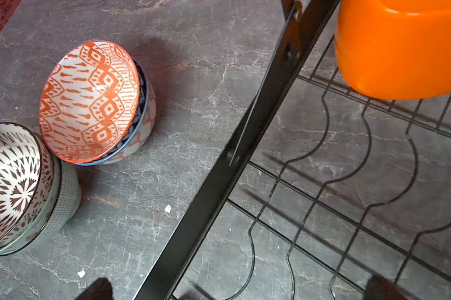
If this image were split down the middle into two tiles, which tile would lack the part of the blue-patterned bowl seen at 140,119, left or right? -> right
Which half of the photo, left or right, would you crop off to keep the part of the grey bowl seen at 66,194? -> right
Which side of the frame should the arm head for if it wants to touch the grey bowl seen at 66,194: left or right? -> left
